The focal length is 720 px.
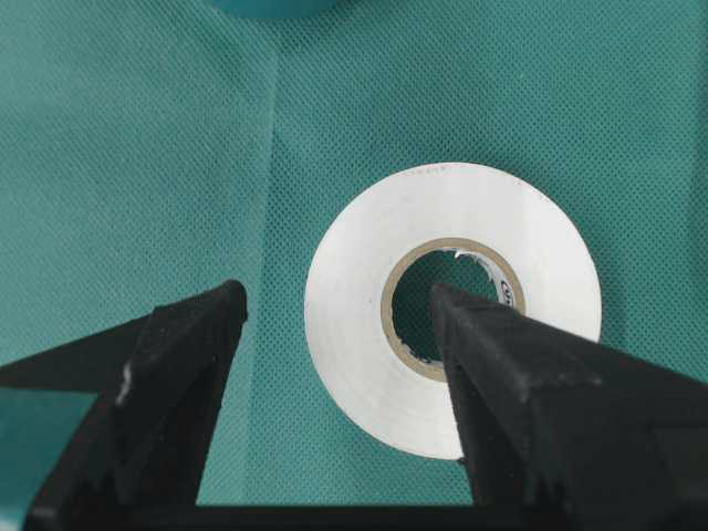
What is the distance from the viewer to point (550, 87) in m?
0.200

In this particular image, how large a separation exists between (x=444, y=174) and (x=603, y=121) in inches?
2.07

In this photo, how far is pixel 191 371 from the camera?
122 millimetres

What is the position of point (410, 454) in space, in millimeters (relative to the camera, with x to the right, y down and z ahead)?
(17, 49, 198)

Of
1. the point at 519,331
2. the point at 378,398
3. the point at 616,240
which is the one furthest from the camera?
the point at 616,240

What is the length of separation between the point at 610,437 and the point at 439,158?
0.425ft

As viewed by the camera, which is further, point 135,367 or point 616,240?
point 616,240

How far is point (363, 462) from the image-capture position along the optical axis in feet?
0.648

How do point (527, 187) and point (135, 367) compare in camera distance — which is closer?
point (135, 367)

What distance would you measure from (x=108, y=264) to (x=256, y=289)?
1.62 inches

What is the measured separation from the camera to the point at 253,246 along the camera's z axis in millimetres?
198

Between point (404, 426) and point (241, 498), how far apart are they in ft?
0.172

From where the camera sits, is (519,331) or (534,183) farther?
(534,183)

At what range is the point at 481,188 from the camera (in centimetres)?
18.1

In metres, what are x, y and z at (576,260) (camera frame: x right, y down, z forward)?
(0.057, -0.004, 0.180)

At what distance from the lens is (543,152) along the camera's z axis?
0.199m

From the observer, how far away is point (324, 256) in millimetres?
180

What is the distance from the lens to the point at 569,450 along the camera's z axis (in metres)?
0.085

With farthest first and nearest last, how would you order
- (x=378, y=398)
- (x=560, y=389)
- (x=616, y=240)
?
(x=616, y=240) → (x=378, y=398) → (x=560, y=389)

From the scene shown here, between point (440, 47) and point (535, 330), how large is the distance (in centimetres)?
11.1

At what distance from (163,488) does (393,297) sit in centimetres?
9.8

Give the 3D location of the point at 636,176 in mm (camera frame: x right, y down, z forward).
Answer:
(80, -27, 199)

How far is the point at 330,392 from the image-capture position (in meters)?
0.180
